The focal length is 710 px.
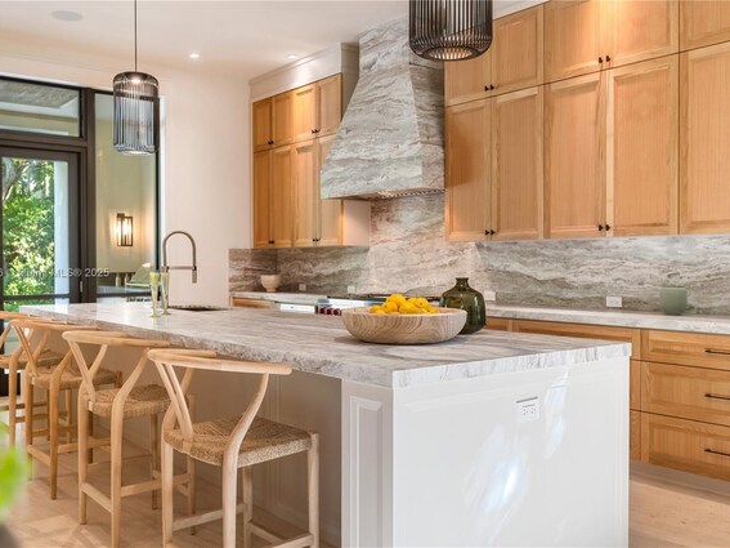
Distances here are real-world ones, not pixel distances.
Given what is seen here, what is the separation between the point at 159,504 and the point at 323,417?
110 cm

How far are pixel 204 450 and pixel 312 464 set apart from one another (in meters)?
0.36

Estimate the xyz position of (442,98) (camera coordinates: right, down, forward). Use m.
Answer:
(0.58, -1.32, 5.35)

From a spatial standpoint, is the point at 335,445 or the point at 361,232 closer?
the point at 335,445

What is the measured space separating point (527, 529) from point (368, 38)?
14.2 ft

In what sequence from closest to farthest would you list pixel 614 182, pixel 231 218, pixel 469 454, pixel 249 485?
pixel 469 454
pixel 249 485
pixel 614 182
pixel 231 218

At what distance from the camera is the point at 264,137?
6.98 meters

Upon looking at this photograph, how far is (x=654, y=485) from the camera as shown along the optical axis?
3.67 metres

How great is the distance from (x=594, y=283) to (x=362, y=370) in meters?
3.11

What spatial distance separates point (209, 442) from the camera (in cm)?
223

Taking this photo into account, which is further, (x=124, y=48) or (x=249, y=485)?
(x=124, y=48)

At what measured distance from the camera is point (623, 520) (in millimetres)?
2566

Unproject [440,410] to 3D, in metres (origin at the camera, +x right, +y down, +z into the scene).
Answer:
(0.21, 0.39, 2.01)

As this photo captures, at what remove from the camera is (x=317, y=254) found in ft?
22.9

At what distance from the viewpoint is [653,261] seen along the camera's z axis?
4349mm

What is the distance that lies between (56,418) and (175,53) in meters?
3.80

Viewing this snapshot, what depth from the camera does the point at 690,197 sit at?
12.6ft

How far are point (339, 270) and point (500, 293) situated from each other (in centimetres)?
192

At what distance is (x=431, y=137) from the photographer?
5127mm

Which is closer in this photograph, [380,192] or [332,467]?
[332,467]

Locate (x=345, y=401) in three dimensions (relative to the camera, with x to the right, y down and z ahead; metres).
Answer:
(-0.06, 0.37, 2.04)

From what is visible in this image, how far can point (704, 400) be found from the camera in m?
3.55

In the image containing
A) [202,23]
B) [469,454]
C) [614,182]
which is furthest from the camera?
[202,23]
